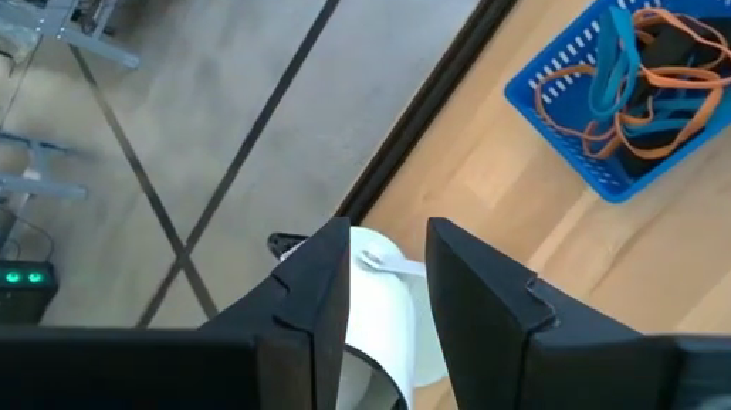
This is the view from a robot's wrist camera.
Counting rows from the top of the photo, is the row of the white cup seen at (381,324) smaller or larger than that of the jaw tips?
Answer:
larger
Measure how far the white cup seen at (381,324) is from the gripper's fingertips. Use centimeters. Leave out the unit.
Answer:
17.3
